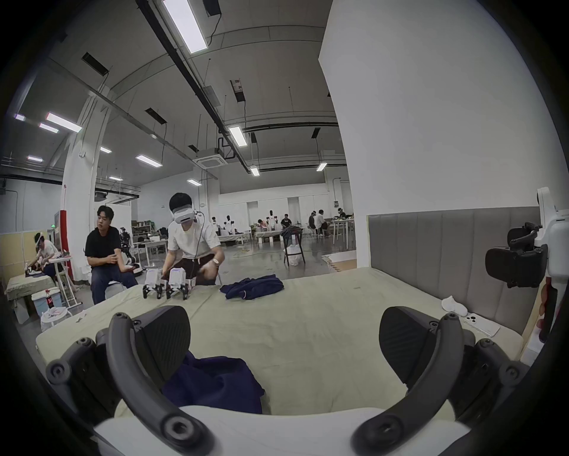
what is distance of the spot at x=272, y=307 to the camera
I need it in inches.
29.0in, roughly.

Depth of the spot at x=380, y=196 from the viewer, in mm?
1123mm from the camera.

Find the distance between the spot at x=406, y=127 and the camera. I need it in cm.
68.3cm, roughly.

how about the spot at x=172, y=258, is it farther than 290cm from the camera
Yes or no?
no

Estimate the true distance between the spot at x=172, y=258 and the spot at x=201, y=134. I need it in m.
It comes to 7.117m.

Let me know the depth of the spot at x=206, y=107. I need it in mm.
Roughly 2925mm from the viewpoint.

